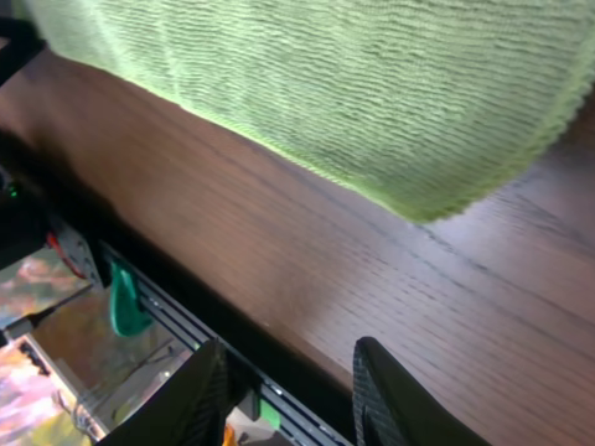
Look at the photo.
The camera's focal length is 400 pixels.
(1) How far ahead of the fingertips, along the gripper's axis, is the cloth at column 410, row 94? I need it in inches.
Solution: 2.0
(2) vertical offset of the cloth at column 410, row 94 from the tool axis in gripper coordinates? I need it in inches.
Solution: up by 2.2
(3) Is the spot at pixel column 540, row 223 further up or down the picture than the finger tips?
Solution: up
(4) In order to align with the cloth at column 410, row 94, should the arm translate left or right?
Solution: right
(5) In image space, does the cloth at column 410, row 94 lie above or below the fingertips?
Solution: above
